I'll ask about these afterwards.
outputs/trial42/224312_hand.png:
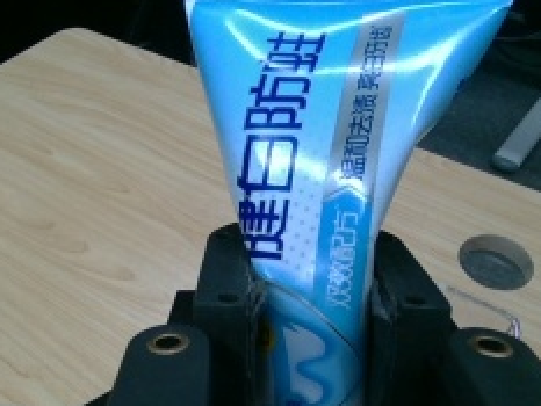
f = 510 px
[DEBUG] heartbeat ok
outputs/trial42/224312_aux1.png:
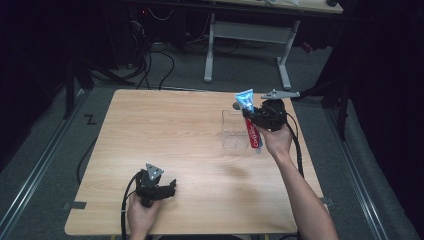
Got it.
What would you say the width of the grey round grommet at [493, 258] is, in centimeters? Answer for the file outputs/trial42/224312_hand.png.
Close to 5.1 cm.
